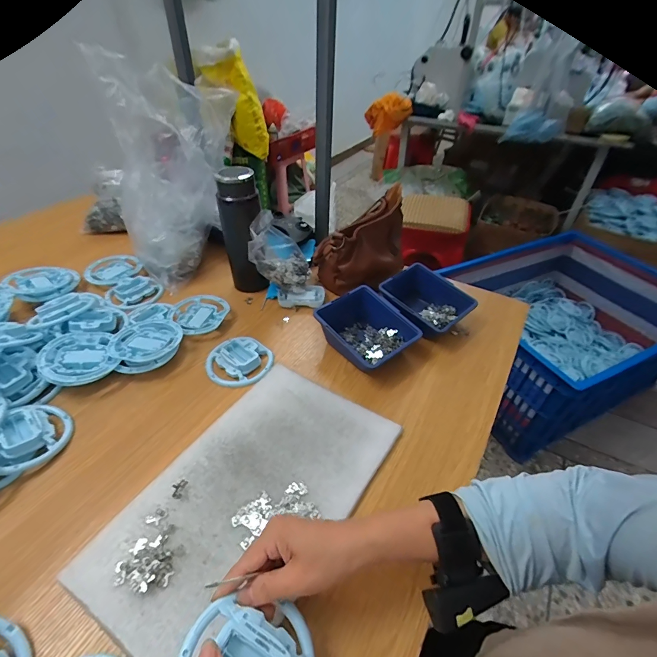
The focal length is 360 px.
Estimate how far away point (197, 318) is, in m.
0.632
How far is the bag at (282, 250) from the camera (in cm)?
67.4
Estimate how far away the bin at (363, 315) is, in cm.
58.5
